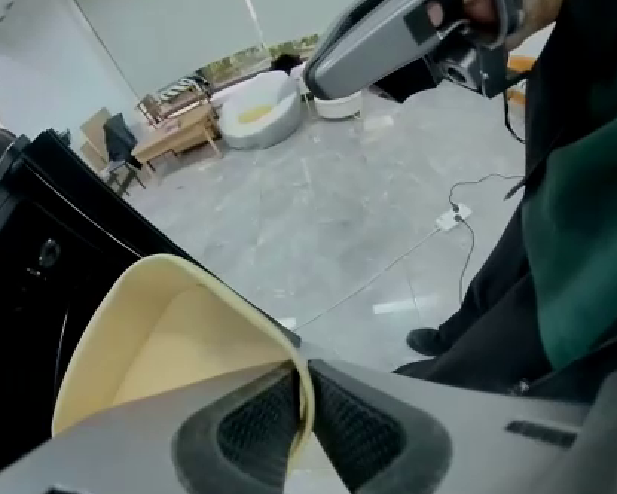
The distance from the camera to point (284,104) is 1.857 metres.
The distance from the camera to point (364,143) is 1.707 metres.
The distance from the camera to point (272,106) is 1.980 metres.
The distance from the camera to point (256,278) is 1.256 metres.
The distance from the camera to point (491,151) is 1.380 metres.
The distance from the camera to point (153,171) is 2.424 metres.
